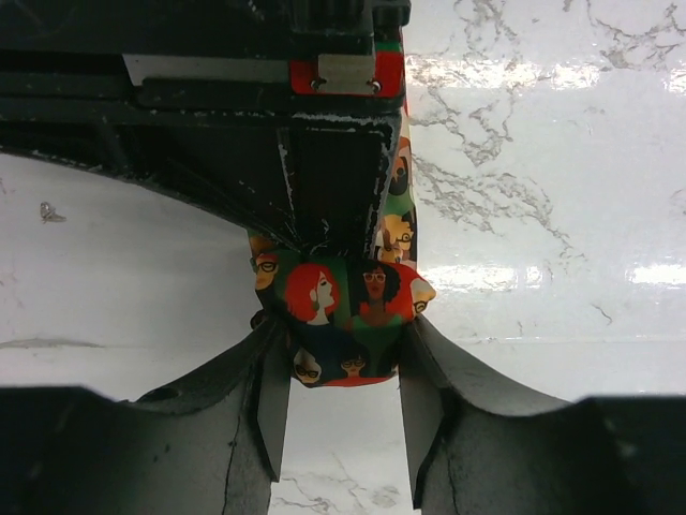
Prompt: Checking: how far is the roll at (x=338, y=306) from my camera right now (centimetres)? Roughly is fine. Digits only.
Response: 12

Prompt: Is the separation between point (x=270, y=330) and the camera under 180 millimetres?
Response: Yes.

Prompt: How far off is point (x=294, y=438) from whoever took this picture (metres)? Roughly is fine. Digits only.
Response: 0.19

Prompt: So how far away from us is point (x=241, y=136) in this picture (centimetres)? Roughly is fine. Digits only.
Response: 9

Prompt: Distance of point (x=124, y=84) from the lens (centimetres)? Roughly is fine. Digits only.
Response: 7

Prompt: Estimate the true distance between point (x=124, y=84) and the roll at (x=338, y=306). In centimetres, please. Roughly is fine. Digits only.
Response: 7

